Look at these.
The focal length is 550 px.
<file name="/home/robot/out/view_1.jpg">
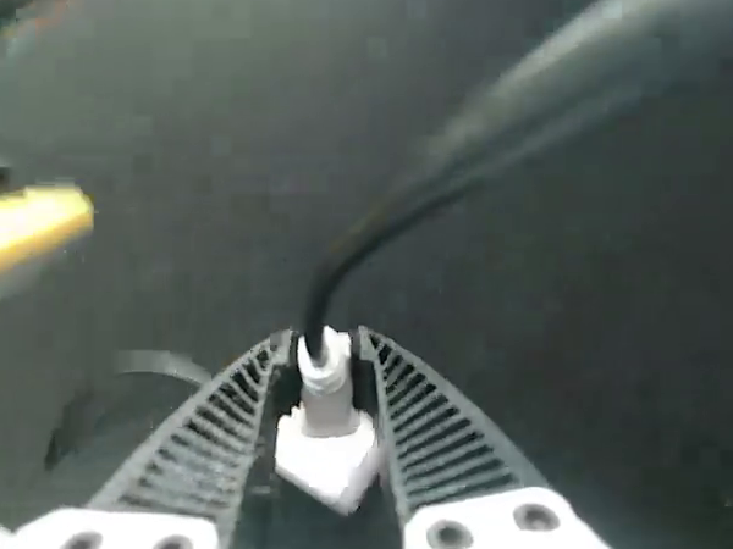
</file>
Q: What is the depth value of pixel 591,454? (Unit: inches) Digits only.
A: 7.2
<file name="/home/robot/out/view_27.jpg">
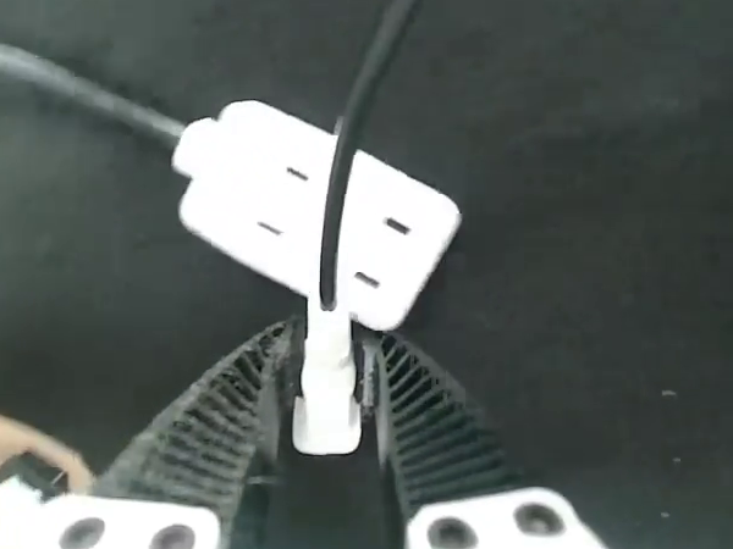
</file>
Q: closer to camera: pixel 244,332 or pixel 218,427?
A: pixel 218,427
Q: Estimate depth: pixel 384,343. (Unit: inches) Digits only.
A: 4.8
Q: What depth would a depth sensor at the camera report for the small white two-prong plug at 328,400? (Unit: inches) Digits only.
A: 4.9
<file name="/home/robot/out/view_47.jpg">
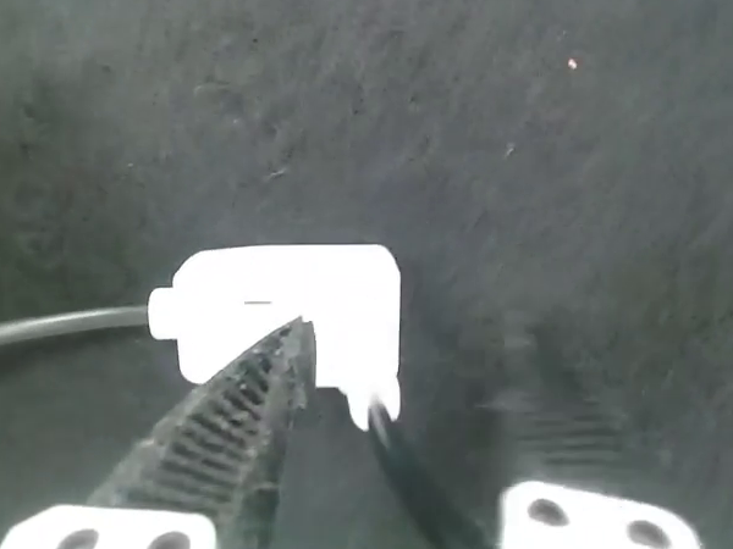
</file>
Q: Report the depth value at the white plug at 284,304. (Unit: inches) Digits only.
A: 5.1
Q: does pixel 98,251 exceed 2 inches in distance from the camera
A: Yes.
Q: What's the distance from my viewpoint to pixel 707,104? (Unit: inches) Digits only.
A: 5.0
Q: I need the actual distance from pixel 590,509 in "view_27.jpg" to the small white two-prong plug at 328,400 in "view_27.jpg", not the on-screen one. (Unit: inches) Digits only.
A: 2.9
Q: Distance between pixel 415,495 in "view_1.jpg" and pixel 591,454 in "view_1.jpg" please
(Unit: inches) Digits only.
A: 4.9
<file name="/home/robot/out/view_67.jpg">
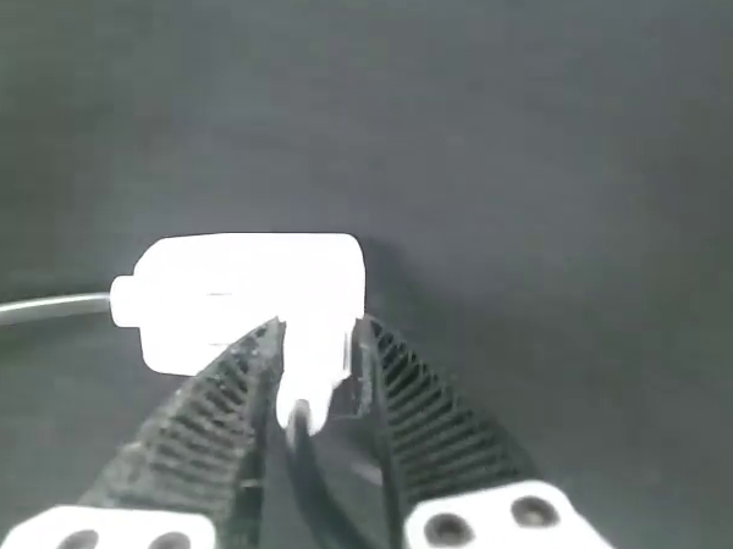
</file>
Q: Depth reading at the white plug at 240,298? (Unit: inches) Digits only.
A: 5.5
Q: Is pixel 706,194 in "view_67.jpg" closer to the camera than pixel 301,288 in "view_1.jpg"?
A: Yes.
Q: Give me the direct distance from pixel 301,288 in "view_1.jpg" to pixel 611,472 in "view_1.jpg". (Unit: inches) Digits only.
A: 5.7
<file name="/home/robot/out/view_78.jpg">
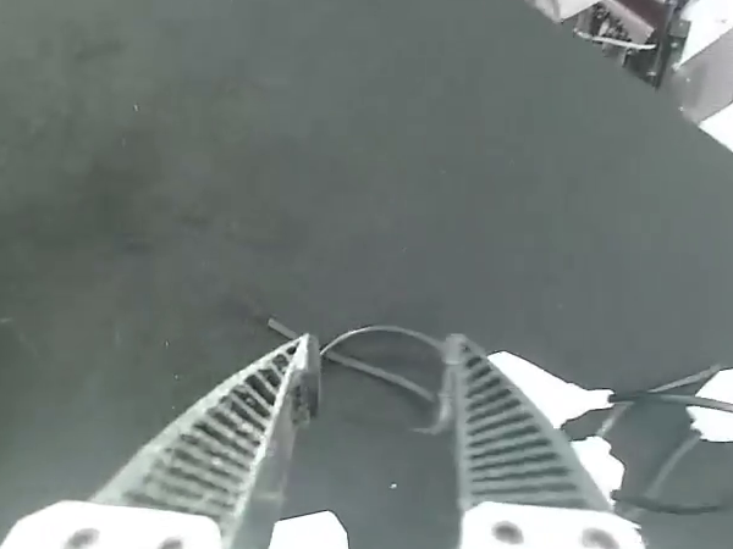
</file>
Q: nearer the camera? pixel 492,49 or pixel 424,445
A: pixel 424,445
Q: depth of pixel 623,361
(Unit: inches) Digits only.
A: 13.9
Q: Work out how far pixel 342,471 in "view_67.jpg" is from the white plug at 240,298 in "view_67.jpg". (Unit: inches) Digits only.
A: 2.3
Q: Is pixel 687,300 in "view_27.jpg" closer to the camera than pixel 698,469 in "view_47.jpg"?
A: Yes.
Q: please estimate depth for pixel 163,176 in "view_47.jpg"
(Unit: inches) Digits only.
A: 5.1
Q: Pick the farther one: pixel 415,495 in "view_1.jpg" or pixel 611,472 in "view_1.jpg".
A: pixel 611,472 in "view_1.jpg"
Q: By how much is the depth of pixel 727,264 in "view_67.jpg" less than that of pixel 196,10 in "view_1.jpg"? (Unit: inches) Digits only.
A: 10.5
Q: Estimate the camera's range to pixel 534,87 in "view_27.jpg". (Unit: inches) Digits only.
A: 4.5
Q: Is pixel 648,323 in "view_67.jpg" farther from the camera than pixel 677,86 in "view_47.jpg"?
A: Yes.
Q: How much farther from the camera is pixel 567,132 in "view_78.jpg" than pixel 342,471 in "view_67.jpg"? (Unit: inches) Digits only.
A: 9.2
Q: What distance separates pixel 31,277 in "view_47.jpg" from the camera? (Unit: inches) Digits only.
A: 5.4
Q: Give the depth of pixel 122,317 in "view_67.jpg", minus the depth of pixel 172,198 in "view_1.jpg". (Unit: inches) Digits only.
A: -6.7
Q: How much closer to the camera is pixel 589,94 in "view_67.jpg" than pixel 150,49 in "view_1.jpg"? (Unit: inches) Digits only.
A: 10.5
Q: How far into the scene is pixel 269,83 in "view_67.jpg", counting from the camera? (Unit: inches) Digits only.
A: 5.2
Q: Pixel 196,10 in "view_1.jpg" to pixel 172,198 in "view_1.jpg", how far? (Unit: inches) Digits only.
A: 7.2
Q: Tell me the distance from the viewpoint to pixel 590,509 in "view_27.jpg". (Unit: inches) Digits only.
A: 5.5
